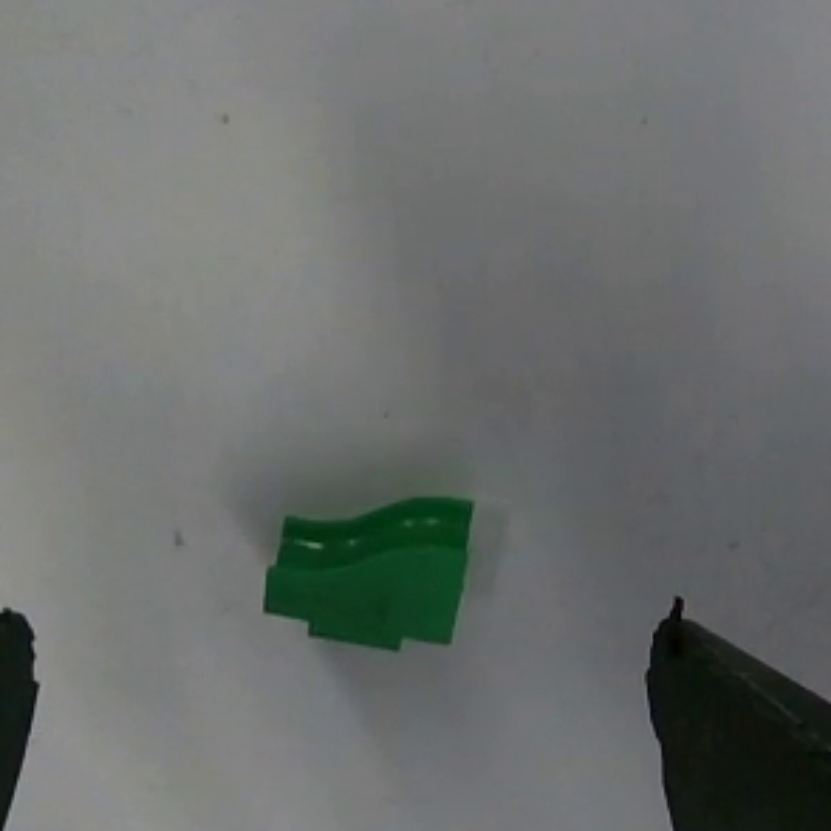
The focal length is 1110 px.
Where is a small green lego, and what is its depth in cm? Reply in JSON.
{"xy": [374, 580], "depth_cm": 17.9}
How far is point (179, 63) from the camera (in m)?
0.15
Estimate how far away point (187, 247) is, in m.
0.17
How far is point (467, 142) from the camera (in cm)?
15.1
